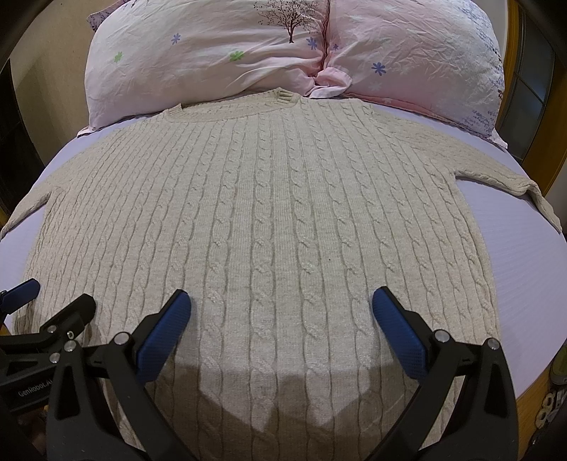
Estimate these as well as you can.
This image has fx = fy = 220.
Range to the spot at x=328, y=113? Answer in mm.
261mm
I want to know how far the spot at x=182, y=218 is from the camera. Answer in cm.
14.7cm
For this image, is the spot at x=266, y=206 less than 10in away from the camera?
yes
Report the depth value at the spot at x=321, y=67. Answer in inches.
12.2in
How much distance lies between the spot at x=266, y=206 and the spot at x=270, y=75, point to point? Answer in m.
0.265m
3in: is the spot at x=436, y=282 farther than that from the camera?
yes
